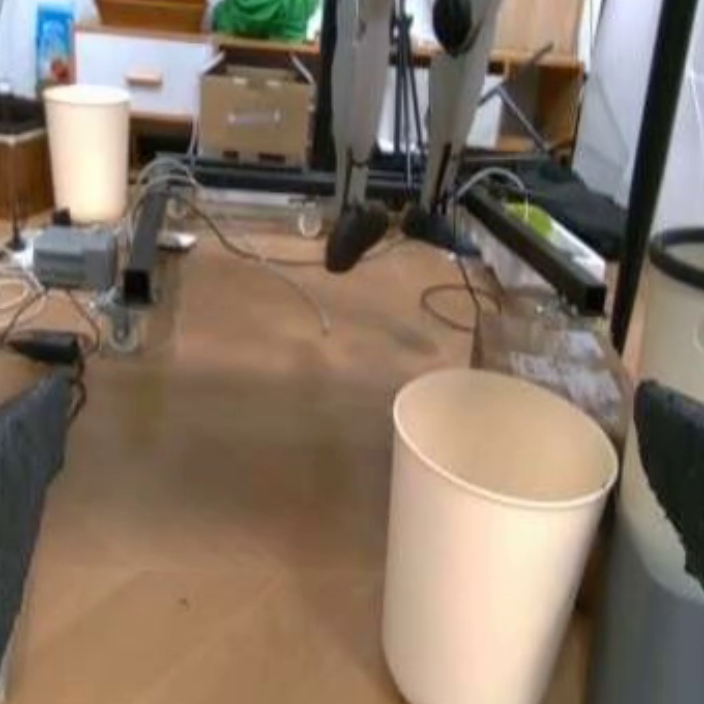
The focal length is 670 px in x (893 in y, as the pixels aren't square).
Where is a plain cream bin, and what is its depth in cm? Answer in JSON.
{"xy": [526, 522], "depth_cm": 61.2}
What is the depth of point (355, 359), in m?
1.45
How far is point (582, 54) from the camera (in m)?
2.42
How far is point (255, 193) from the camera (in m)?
2.10
